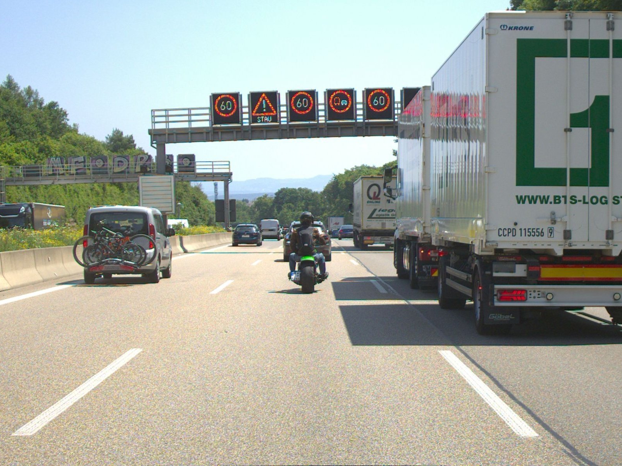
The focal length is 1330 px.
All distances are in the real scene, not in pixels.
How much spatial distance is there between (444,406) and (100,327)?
27.3 ft

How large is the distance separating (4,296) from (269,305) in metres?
5.67

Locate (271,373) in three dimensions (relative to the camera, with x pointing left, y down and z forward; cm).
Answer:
(38, 134, 1279)

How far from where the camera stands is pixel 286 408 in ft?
34.1

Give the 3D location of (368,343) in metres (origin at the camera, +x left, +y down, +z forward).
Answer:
(-0.68, 1.30, 15.73)

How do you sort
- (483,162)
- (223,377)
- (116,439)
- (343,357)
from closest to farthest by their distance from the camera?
(116,439)
(223,377)
(343,357)
(483,162)

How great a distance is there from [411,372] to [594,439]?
3932 mm

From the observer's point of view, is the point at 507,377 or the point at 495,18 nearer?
the point at 507,377

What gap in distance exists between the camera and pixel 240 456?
8325mm

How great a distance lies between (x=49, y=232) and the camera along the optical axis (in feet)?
116

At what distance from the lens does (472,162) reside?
1875 centimetres

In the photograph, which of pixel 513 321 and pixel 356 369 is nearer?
pixel 356 369

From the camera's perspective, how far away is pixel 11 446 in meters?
8.59

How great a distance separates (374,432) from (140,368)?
4.34 meters

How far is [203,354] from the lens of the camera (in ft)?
47.3

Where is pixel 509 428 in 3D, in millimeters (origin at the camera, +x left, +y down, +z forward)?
(-1408, 1378, 9427)

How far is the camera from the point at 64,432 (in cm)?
925

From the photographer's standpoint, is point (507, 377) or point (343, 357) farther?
point (343, 357)

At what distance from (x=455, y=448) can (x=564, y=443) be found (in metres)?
0.81

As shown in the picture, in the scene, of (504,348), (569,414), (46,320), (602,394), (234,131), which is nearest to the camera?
(569,414)

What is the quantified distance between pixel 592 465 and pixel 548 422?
5.68 feet

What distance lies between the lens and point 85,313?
2047 centimetres

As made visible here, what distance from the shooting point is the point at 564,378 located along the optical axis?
12458mm
